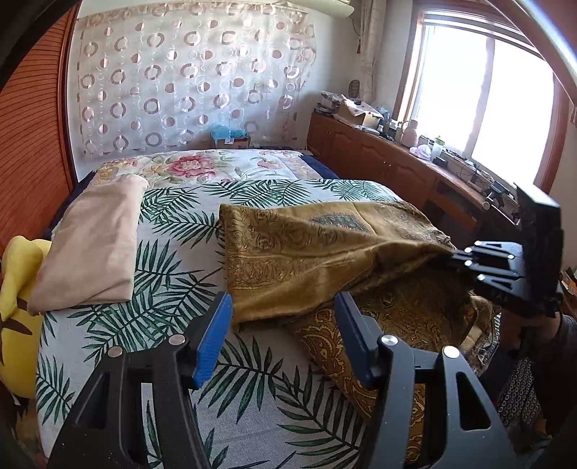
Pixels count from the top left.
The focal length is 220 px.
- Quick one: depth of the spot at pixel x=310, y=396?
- 15.1 cm
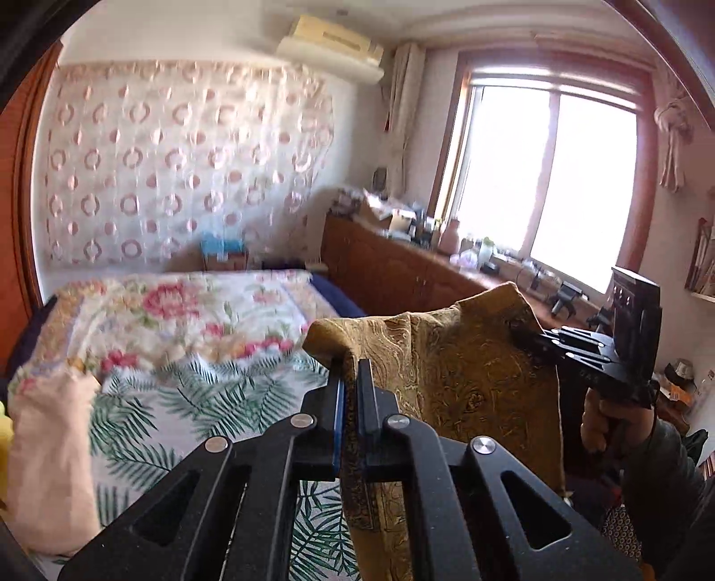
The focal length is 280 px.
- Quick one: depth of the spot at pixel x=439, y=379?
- 16.4 cm
